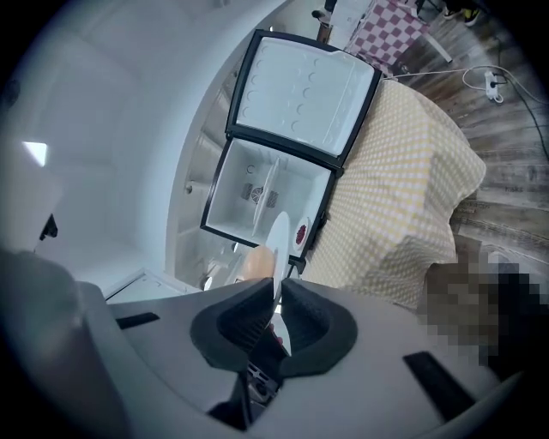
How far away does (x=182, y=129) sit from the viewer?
115.8 cm

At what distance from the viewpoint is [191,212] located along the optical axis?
3233 mm

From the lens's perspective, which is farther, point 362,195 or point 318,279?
point 318,279

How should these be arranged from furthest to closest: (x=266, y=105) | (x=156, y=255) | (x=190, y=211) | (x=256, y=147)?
1. (x=190, y=211)
2. (x=156, y=255)
3. (x=256, y=147)
4. (x=266, y=105)

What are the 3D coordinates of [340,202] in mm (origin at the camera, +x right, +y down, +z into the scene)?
(239, -49, 439)

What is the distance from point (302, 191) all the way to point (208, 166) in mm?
4161

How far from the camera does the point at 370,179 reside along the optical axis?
0.299m

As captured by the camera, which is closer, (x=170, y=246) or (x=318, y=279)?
(x=318, y=279)

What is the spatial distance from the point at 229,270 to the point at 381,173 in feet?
16.760

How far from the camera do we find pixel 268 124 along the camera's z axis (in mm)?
389

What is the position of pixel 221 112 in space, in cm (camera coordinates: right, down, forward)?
(-161.0, -314.3, 315.9)

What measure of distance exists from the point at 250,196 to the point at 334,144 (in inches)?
18.87

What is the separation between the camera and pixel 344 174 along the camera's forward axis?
458 millimetres

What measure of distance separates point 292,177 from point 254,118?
367 mm

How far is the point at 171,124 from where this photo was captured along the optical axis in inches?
45.00

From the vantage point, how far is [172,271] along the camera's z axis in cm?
155.3

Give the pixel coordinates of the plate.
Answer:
(279, 236)

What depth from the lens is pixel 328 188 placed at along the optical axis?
490mm
